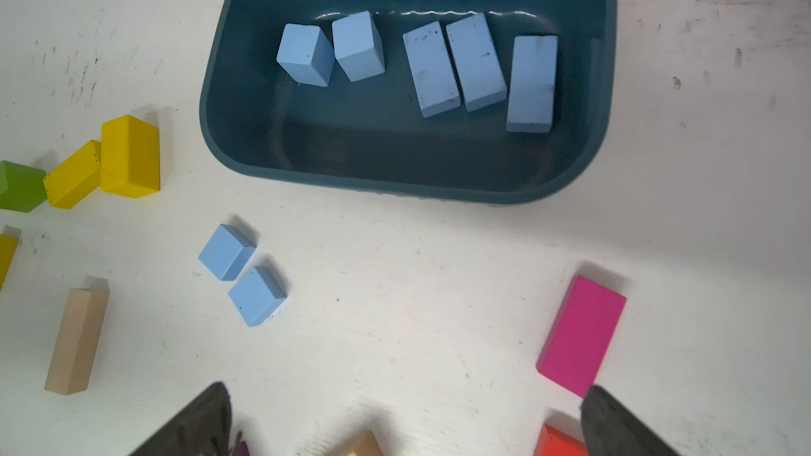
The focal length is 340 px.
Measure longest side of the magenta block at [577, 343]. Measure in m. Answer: About 0.059 m
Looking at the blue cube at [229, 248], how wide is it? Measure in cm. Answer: About 3.3 cm
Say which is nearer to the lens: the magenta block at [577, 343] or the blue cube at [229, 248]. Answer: The magenta block
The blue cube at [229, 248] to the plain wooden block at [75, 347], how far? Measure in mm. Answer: About 153 mm
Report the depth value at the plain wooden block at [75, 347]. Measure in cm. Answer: About 27.1 cm
